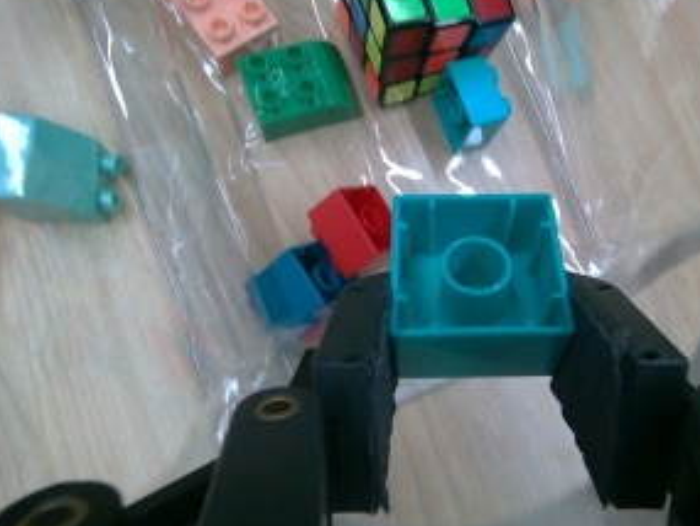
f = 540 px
Q: Planning a pinch grasp: is the green brick located at 291,87 narrower than the 0.018 meters finger gap? Return a boolean.
A: False
Q: distance the blue brick located at 291,286 and the red brick located at 352,227
(Unit: m)
A: 0.033
Q: Report the depth value at the blue brick located at 291,286. (Unit: m)
A: 0.208
